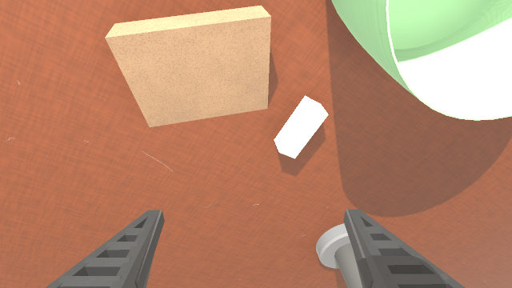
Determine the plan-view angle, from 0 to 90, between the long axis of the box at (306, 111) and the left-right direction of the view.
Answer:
59°
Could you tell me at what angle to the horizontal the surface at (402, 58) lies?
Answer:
81°
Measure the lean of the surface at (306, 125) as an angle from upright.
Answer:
89°
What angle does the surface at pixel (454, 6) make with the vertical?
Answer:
90°
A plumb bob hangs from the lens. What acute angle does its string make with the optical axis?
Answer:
37°
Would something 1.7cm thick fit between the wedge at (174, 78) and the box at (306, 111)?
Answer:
yes
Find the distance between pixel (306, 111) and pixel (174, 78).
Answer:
13.3cm
